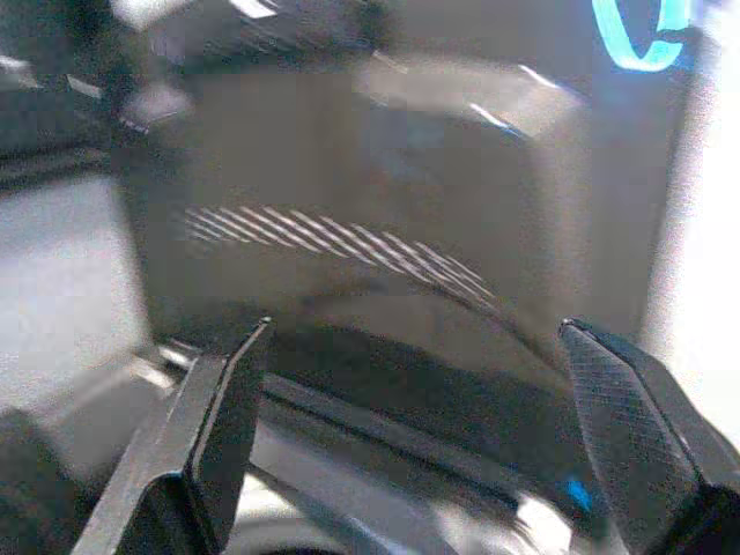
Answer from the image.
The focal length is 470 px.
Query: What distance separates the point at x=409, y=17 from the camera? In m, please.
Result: Depth: 0.258 m.
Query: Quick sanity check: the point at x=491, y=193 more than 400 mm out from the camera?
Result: No.
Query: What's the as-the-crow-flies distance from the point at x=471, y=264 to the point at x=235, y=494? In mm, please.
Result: I get 224 mm.
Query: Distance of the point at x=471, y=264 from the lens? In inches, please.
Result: The point at x=471, y=264 sits about 11.2 in away.
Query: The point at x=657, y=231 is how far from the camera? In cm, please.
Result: Around 23.0 cm.
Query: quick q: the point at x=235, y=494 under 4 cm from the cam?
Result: No.
